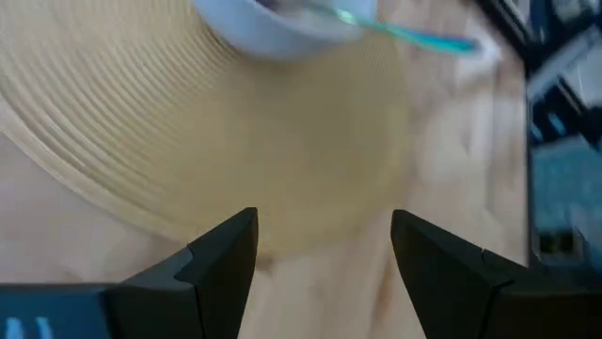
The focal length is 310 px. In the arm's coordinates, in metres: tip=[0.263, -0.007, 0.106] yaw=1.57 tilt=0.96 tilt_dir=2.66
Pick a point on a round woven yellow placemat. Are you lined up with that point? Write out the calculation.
Round woven yellow placemat: pixel (189, 132)
Spot straight below the gripper: (227, 266)
Offset right in the picture ≈ -0.039 m
Offset up in the picture ≈ 0.080 m
Picture right, in the arm's axes = (cos(yaw), sin(yaw)) = (cos(1.57), sin(1.57)) = (0.001, 1.000)
Picture up, in the arm's axes = (-sin(yaw), cos(yaw)) = (-1.000, 0.001)
Move = offset right × picture right + offset up × picture up = -0.039 × (0.001, 1.000) + 0.080 × (-1.000, 0.001) = (-0.080, -0.039) m
New position = tip + move = (0.263, -0.007) + (-0.080, -0.039) = (0.183, -0.046) m
Distance to move = √((-0.080)² + (-0.039)²) = 0.089 m
Lined up (within 0.02 m)? 0.089 ≥ 0.02, so no
